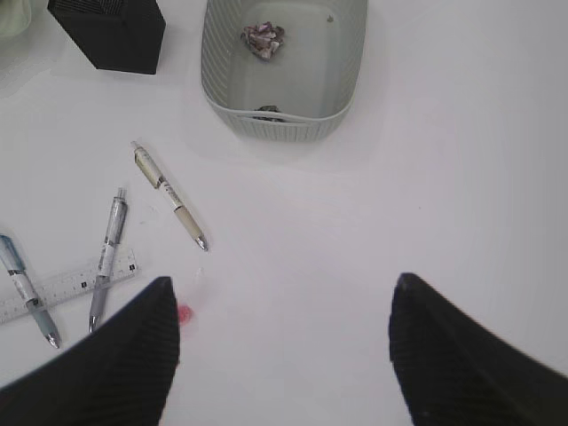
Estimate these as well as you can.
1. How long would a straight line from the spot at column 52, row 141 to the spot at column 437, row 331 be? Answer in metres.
0.507 metres
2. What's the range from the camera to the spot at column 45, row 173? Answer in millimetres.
485 millimetres
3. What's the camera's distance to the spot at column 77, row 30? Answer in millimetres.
439 millimetres
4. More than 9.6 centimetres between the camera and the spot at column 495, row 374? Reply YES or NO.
NO
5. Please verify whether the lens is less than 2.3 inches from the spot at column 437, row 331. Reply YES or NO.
NO
